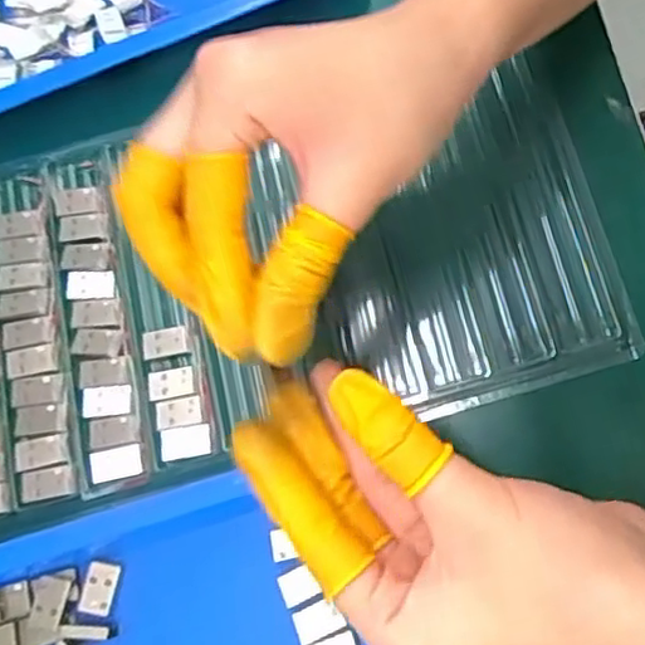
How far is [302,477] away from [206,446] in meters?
0.086

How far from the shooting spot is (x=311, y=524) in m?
0.251

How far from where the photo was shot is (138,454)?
33.8cm

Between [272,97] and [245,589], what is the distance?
0.647 feet

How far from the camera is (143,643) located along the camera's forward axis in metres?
0.327

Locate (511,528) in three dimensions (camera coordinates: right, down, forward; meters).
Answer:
(0.054, 0.057, 0.216)

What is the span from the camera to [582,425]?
32.0 cm

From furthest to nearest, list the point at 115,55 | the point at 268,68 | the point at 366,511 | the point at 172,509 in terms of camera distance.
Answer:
1. the point at 115,55
2. the point at 172,509
3. the point at 366,511
4. the point at 268,68

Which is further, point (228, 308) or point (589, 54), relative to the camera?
point (589, 54)

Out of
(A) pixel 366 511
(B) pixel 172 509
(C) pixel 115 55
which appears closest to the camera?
(A) pixel 366 511

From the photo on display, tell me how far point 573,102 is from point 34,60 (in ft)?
0.842

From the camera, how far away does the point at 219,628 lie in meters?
0.323

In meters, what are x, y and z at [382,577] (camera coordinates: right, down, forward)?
(0.020, 0.076, 0.244)

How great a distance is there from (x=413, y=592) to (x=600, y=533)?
5.7 cm

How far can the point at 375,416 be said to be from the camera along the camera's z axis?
0.233 meters

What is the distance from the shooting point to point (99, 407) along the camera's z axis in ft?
1.129

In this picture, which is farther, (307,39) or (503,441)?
(503,441)

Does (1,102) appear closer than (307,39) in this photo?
No

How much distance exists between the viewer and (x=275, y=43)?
0.218 meters

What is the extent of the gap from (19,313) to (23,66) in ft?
0.396

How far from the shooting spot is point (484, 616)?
8.64 inches

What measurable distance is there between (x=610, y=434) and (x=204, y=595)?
0.570 feet

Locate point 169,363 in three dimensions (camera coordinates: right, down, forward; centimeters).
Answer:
(-6.1, 1.5, 34.4)
